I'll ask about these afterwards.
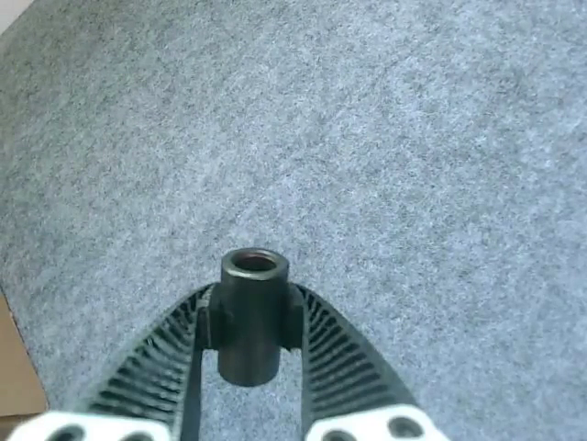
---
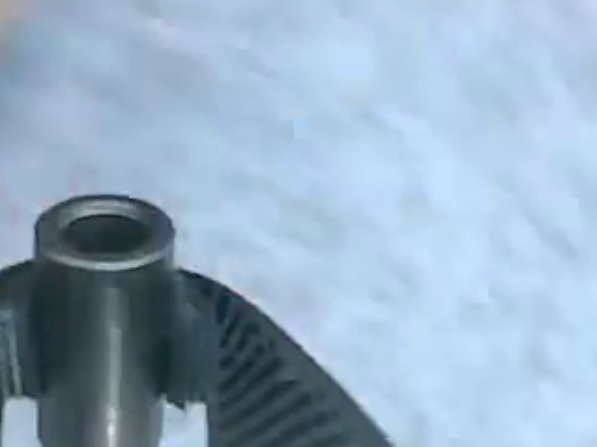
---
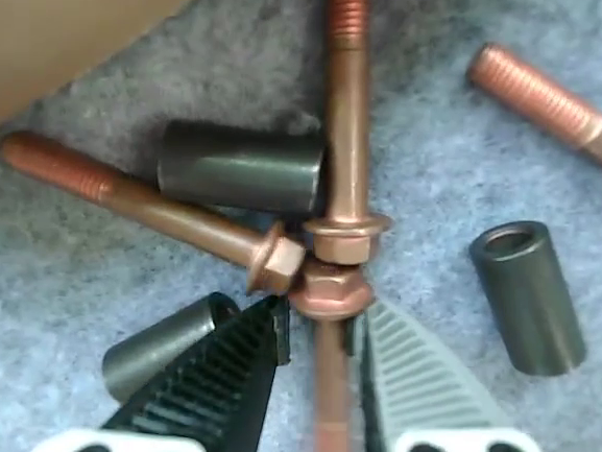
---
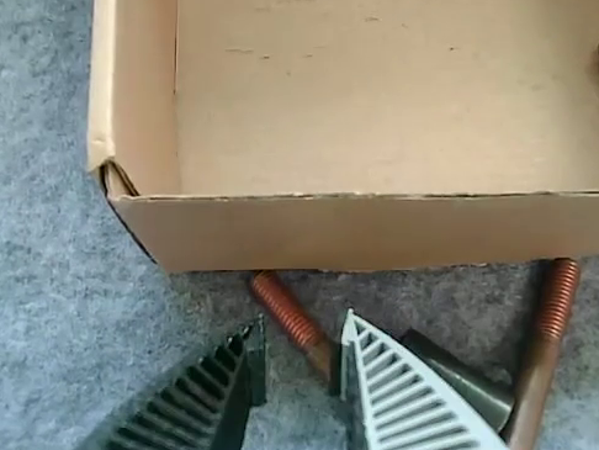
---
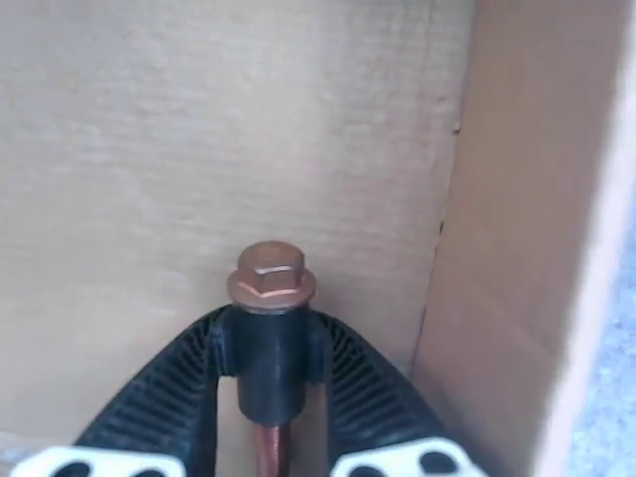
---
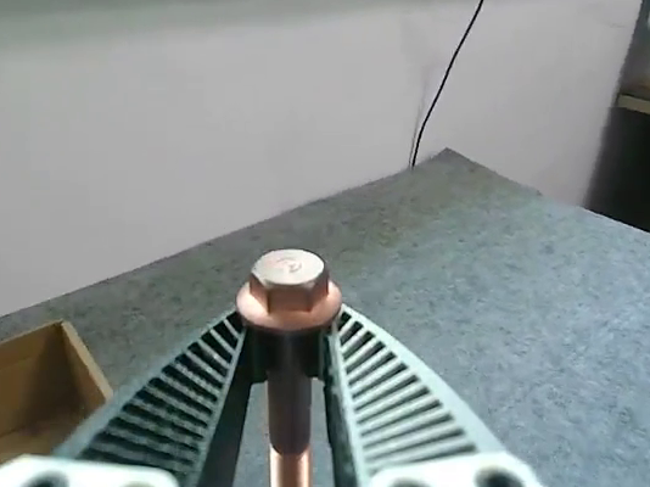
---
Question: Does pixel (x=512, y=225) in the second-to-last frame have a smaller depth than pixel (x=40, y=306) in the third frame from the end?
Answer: yep

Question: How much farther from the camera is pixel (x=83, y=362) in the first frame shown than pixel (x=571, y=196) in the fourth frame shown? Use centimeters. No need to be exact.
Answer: 9 centimeters

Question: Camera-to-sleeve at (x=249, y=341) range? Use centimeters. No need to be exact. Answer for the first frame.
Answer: approx. 12 centimeters

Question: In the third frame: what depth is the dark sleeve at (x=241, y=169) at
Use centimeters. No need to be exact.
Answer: approx. 9 centimeters

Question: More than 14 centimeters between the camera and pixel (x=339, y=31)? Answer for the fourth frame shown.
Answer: yep

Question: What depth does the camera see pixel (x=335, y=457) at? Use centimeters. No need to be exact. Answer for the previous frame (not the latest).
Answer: approx. 8 centimeters

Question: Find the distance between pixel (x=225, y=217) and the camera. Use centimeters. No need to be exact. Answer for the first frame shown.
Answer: approx. 21 centimeters

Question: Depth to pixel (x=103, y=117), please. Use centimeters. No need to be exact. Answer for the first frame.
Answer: approx. 27 centimeters

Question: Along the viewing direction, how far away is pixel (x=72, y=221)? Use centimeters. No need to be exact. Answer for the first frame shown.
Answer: approx. 25 centimeters

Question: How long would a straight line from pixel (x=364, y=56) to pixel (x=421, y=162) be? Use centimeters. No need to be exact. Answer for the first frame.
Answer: approx. 7 centimeters

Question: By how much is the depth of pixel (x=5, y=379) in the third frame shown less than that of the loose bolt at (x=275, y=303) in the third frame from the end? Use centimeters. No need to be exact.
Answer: 3 centimeters

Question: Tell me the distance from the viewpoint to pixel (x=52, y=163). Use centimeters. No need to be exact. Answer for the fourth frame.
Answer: approx. 18 centimeters

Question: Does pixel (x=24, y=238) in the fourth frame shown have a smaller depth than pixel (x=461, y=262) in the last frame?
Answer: yep

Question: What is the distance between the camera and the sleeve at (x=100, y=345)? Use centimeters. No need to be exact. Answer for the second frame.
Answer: approx. 11 centimeters

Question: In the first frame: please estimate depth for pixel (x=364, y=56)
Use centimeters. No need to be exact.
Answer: approx. 22 centimeters

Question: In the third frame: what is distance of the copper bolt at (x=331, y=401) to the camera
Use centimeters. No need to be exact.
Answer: approx. 12 centimeters

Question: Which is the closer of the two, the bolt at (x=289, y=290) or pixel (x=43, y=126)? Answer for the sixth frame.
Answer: the bolt at (x=289, y=290)

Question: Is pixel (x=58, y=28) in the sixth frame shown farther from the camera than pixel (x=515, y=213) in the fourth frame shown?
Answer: yep

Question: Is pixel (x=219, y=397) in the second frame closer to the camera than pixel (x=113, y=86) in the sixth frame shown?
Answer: yep

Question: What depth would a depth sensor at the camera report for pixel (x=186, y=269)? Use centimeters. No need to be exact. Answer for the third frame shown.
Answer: approx. 12 centimeters

